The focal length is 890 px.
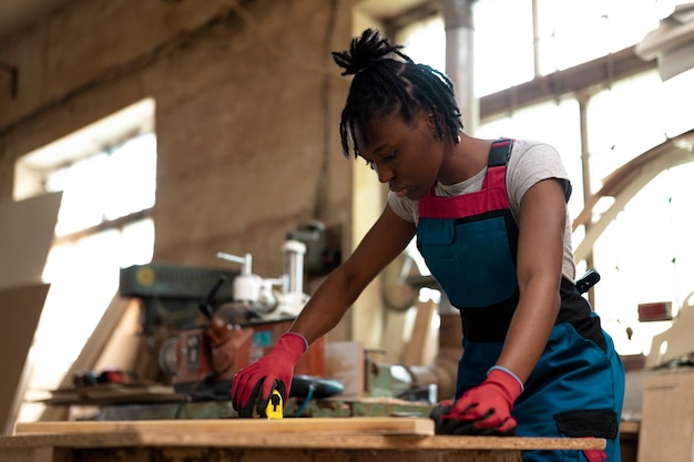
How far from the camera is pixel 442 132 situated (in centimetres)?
150

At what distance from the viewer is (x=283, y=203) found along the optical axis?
4578mm

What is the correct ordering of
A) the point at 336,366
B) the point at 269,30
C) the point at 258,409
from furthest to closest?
1. the point at 269,30
2. the point at 336,366
3. the point at 258,409

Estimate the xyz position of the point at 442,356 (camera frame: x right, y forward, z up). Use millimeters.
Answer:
(370, 3414, -483)

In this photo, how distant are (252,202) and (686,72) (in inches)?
95.2

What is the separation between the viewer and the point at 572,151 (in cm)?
358

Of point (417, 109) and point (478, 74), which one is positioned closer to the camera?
point (417, 109)

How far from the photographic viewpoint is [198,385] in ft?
9.47

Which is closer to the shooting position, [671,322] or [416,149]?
[416,149]

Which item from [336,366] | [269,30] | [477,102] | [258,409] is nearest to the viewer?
[258,409]

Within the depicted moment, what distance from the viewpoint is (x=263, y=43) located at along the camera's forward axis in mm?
4902

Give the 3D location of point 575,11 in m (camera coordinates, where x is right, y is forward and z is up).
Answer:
(0.96, 3.71, 0.92)

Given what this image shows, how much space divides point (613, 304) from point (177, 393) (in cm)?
160

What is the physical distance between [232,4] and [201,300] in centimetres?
193

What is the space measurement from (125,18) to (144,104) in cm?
72

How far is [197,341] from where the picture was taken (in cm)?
293

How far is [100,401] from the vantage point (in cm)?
334

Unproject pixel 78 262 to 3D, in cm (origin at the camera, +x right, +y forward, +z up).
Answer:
(-193, 635, -22)

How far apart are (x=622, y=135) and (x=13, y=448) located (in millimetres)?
2791

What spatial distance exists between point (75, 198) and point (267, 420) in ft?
19.1

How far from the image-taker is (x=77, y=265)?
6348mm

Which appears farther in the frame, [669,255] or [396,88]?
[669,255]

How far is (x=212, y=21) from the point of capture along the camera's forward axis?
5266 millimetres
